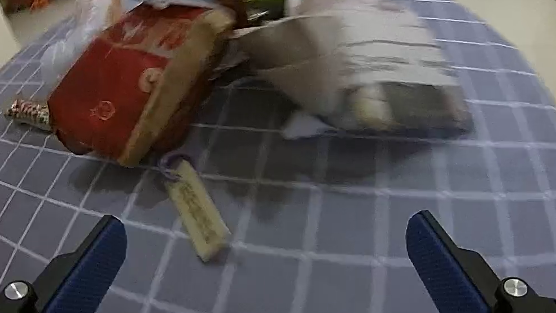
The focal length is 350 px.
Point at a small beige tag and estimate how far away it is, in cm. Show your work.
Location: (197, 211)
Edges: (177, 213), (210, 197)
Size in pixels = √((210 − 177)² + (213 − 197)²) = 37 px
Real size ≈ 1.8 cm
Distance from the camera = focal length × real size ÷ size in pixels = 350 × 1.8 ÷ 37 = 17.0 cm
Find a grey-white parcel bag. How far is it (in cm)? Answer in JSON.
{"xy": [367, 64], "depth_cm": 17.6}
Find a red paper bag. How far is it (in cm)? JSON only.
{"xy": [130, 86], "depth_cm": 18.4}
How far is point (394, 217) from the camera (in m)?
0.143
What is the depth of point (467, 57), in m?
0.225
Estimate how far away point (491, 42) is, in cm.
23.9
